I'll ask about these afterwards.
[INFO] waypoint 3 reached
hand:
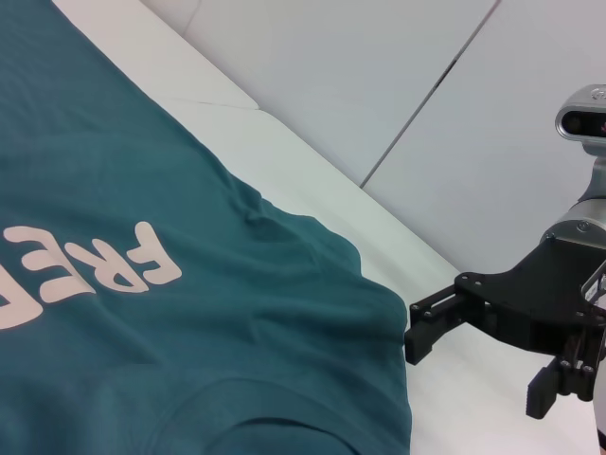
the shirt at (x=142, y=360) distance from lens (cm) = 30.4
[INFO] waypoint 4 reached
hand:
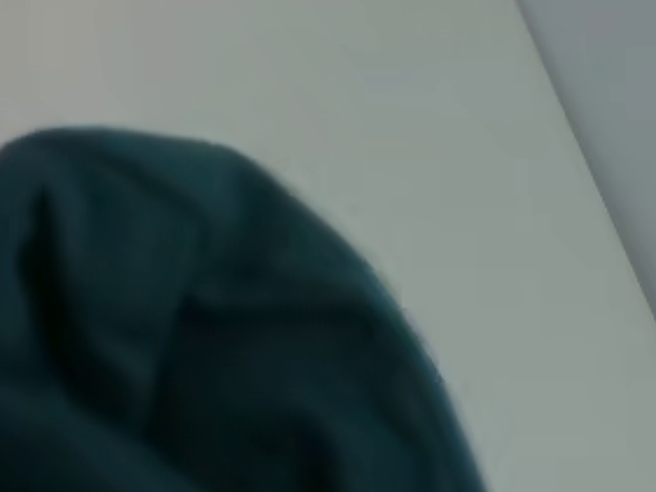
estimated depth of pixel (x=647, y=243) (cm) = 94.6
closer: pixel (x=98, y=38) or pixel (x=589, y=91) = pixel (x=98, y=38)
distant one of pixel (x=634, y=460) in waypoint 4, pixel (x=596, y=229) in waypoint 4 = pixel (x=596, y=229) in waypoint 4
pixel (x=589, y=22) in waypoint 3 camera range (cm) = 71.0
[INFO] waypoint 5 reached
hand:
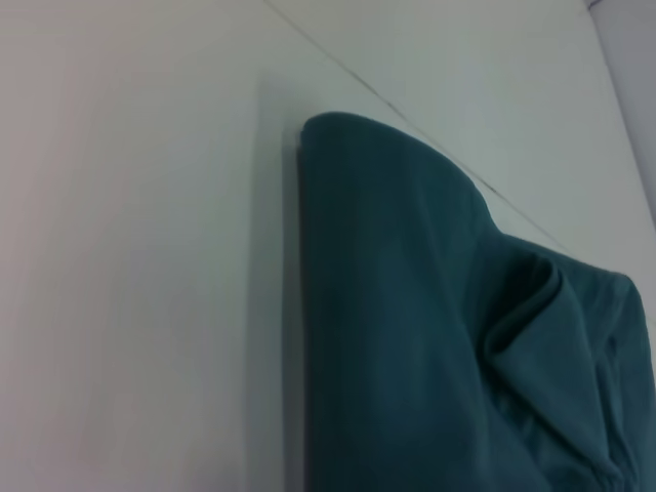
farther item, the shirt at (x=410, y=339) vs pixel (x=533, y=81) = pixel (x=533, y=81)
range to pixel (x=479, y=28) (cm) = 53.4
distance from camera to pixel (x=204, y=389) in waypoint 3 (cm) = 31.1
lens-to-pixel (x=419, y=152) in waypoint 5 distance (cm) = 26.6
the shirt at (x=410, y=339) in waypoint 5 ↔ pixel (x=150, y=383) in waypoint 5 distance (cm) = 9.0
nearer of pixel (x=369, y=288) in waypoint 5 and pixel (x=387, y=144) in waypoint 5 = pixel (x=369, y=288) in waypoint 5
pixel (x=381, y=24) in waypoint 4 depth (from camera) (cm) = 82.7
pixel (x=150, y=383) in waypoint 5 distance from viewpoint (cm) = 17.7
